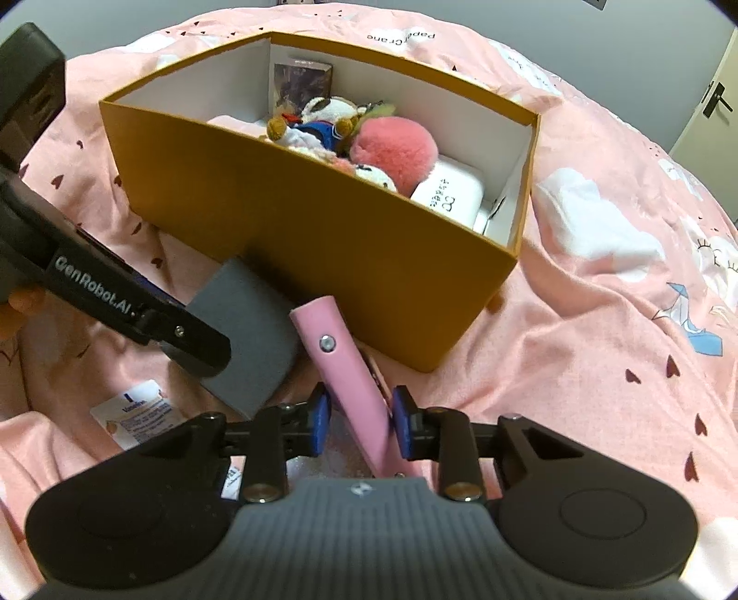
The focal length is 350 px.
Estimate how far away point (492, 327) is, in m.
0.207
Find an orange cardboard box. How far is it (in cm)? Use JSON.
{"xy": [323, 240], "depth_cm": 17.2}
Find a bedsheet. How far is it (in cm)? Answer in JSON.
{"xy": [600, 323], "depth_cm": 18.6}
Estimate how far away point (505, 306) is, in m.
0.208
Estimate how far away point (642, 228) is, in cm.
25.1
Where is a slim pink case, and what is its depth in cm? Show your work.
Position in the image: (342, 365)
Edges: (334, 396), (372, 377)
Apparent span = √((372 − 334)² + (396 − 377)²) = 42 px
Physical span ≈ 1.6 cm
Distance = focal length × physical span ÷ apparent span = 350 × 1.6 ÷ 42 = 13.3 cm
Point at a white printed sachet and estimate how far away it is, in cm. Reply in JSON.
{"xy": [134, 416], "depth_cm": 17.5}
